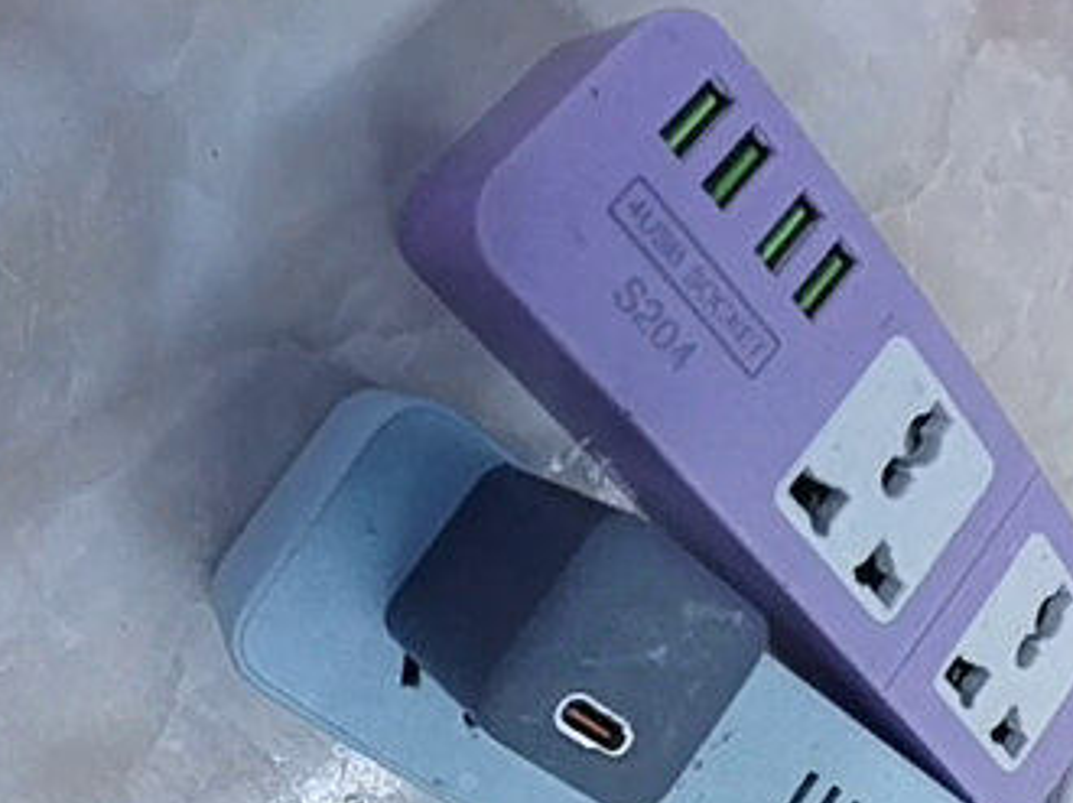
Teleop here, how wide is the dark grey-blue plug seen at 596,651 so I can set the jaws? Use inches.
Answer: 1.1 inches
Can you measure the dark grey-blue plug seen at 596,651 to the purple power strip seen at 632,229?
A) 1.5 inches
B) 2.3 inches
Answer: B
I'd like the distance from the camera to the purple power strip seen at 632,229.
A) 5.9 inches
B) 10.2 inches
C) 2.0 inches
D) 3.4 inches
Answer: A
